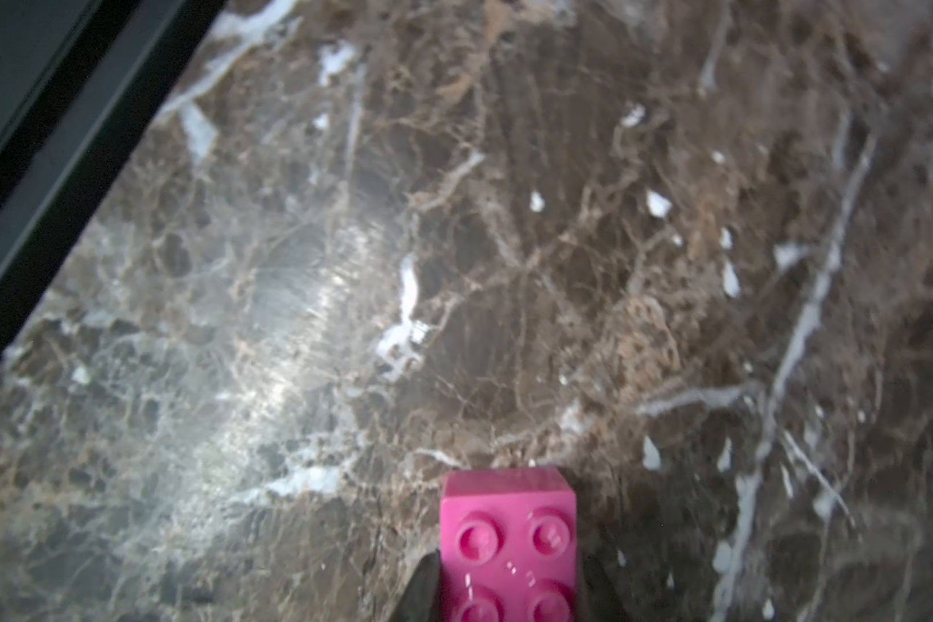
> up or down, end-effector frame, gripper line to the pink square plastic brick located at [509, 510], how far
0.019 metres up
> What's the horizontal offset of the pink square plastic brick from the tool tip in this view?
0.001 metres right
